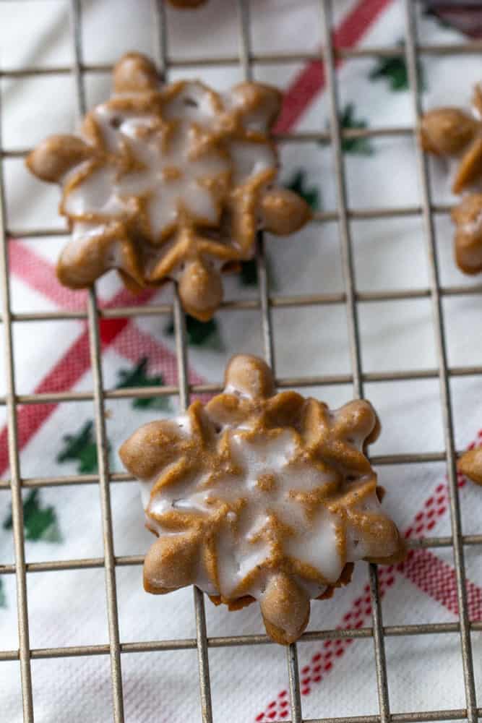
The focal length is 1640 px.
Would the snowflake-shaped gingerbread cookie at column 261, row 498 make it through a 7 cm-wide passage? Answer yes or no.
yes
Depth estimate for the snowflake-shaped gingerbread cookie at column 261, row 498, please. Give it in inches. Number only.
11.2
